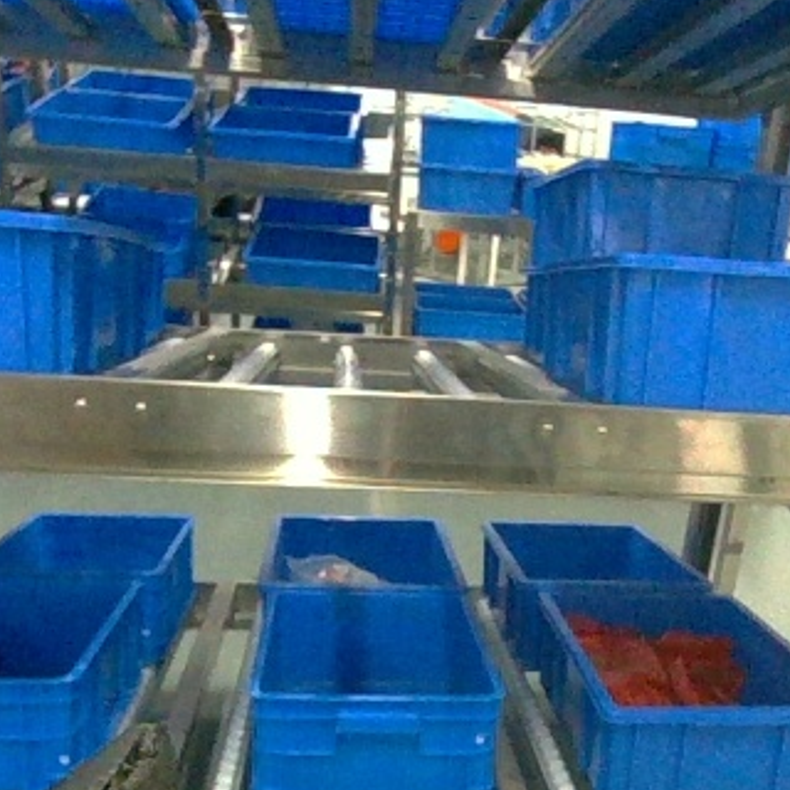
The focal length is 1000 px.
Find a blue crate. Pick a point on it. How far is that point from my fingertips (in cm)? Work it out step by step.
Where the fingertips would meet: at (557, 758), depth: about 10.1 cm
Blue crate: at (364, 746), depth: about 128.1 cm
Forward = object depth - fingertip depth = 128.1 - 10.1 = 118.0 cm
Right of the fingertips: about -14.4 cm
Down from the fingertips: about 25.2 cm
Straight-line distance = sqrt(forward^2 + right^2 + down^2) = sqrt(118.0^2 + (-14.4)^2 + 25.2^2) = 121.5 cm
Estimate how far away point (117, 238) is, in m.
1.084
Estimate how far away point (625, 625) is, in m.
1.800
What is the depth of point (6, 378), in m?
0.972
